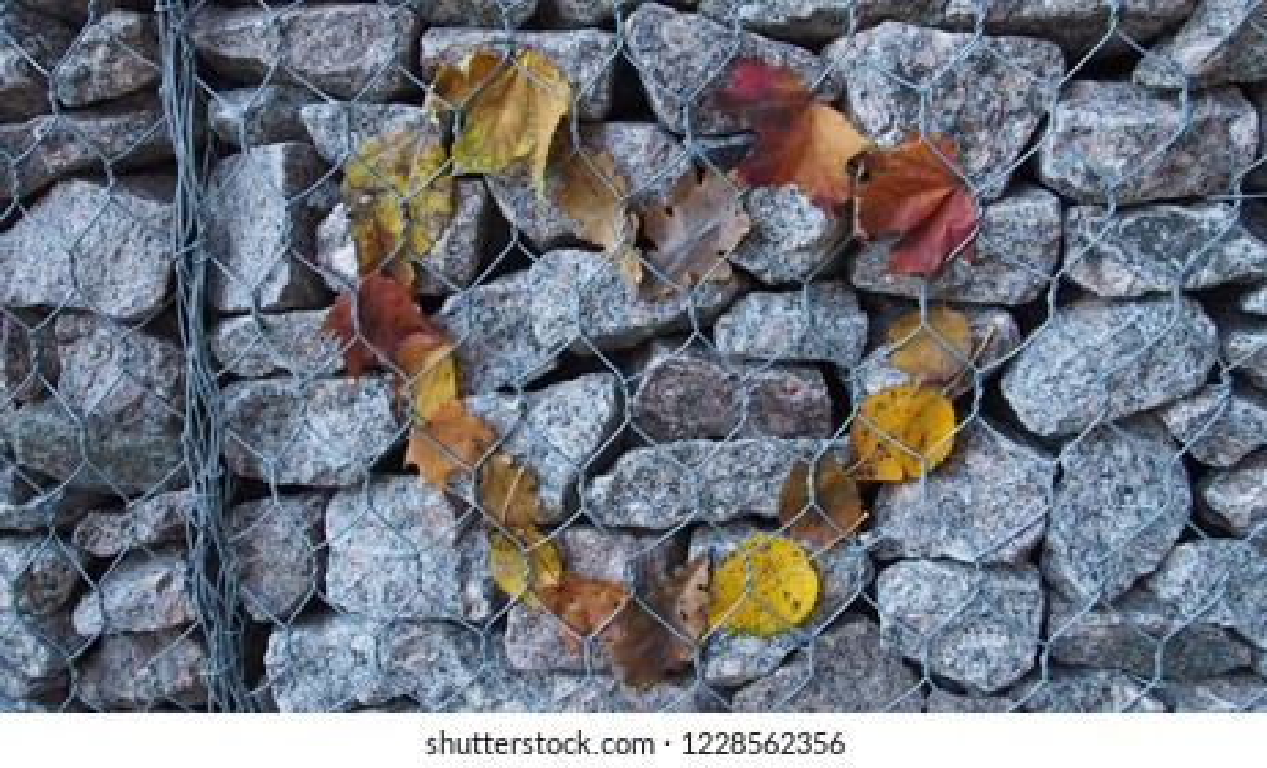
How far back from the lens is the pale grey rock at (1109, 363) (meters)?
About 1.028 m from the camera.

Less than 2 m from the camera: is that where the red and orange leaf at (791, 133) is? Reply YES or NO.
YES

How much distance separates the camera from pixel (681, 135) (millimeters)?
It's roughly 1054 mm from the lens.

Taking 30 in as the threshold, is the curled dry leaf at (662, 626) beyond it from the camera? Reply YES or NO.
YES

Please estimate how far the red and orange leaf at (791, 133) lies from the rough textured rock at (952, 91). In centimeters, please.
The distance is about 10.1 cm.

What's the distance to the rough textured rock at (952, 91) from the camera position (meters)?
About 1.022 m.

